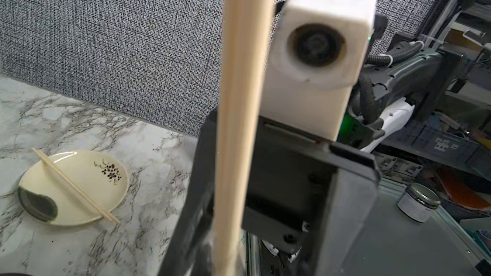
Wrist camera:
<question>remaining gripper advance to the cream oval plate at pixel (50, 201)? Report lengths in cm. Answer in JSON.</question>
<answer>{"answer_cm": 19.7}</answer>
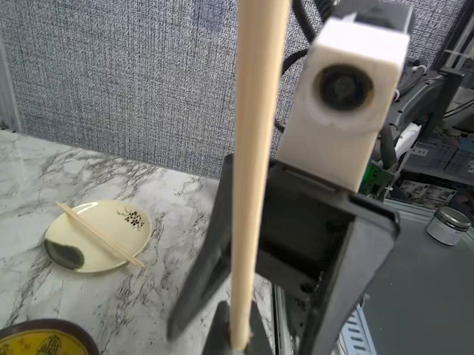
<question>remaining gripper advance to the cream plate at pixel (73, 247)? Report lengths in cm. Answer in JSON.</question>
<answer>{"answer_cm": 21.4}</answer>
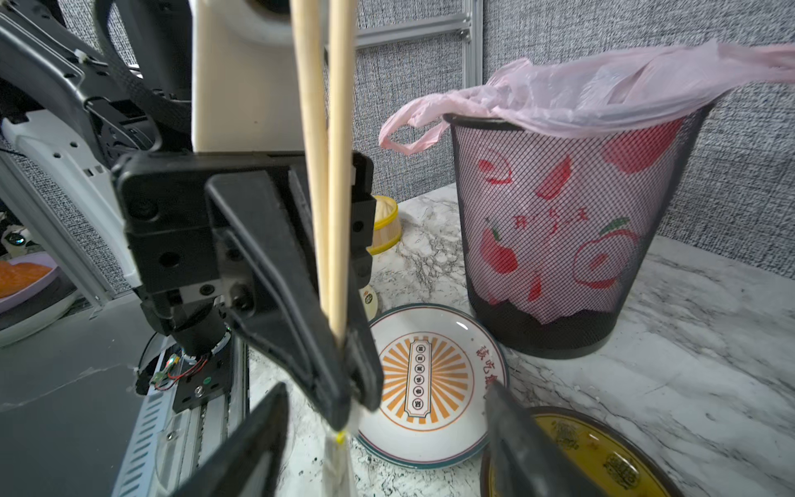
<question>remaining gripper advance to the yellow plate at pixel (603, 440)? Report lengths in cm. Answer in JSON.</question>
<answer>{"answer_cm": 9.0}</answer>
